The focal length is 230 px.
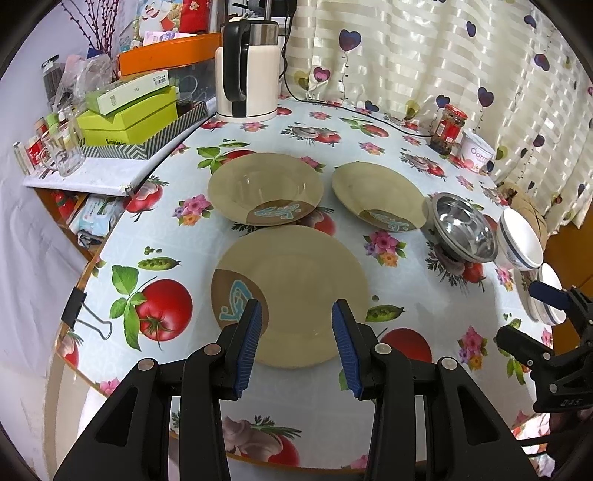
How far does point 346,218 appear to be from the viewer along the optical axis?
0.28 meters

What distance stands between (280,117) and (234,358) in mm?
514

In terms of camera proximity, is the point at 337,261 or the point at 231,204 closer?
the point at 337,261

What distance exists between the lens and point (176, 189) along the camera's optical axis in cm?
29.2

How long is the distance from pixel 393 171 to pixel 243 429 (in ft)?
1.31

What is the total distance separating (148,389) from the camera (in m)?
0.05

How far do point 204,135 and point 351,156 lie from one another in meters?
0.29

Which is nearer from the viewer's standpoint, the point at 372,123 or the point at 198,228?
the point at 198,228

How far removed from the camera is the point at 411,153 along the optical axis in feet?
1.43

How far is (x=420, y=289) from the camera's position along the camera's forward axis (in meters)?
0.23

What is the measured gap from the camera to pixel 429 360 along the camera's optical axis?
0.18m

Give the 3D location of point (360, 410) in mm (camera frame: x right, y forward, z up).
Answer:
(58, 157, -142)

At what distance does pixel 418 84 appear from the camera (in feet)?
1.47

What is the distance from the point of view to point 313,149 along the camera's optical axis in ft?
1.24

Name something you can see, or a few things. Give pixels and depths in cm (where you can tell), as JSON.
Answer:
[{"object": "white bowl", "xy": [519, 240]}, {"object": "steel bowl", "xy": [463, 233], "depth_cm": 29.3}, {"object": "deep plate", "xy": [265, 187], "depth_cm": 29.4}, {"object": "table", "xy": [415, 303], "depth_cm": 22.3}]

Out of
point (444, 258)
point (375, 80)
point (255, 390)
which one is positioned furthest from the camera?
point (375, 80)

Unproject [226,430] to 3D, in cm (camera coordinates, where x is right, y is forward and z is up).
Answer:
(-5.6, 13.8, -15.0)

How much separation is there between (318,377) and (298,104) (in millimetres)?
627
